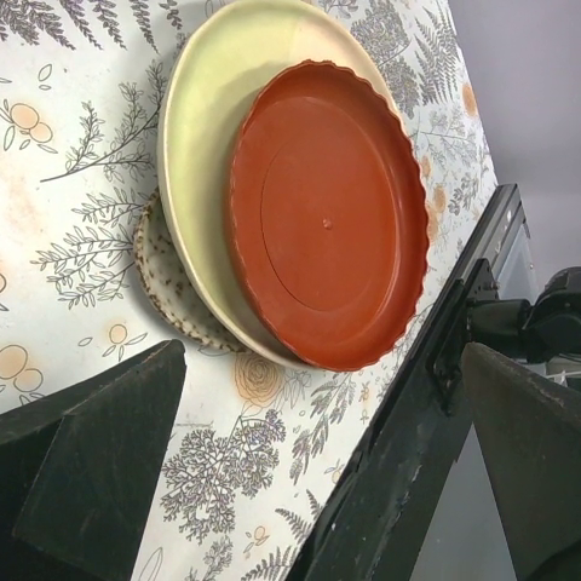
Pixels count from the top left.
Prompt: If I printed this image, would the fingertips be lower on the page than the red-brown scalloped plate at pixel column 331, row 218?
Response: yes

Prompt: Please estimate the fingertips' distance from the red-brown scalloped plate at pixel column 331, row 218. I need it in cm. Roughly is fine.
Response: roughly 15 centimeters

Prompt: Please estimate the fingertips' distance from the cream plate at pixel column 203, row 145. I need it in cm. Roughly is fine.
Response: roughly 13 centimeters

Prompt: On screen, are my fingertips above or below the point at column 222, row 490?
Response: above

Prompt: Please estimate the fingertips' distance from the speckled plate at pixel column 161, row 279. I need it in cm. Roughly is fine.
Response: roughly 10 centimeters

